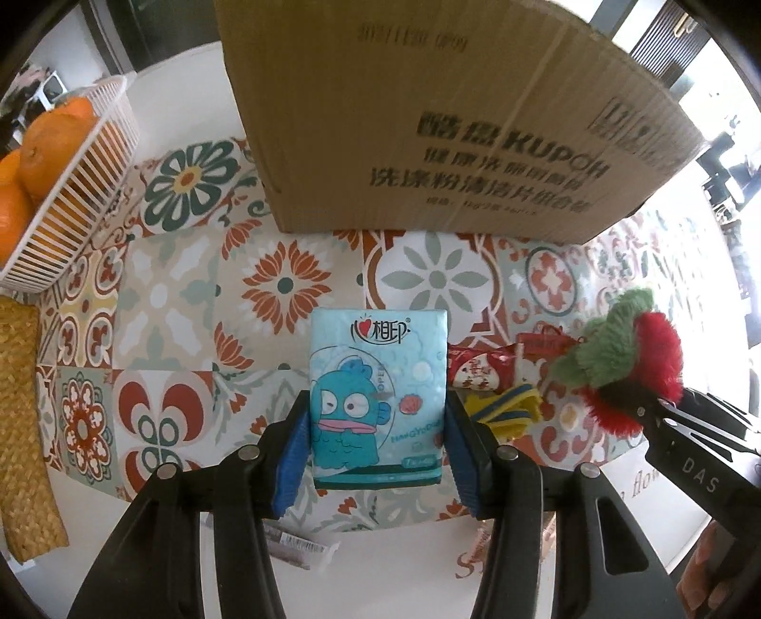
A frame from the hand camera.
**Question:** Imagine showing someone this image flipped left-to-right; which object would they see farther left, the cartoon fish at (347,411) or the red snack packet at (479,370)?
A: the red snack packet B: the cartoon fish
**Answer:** A

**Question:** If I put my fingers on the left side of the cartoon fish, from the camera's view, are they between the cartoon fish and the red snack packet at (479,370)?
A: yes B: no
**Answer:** B

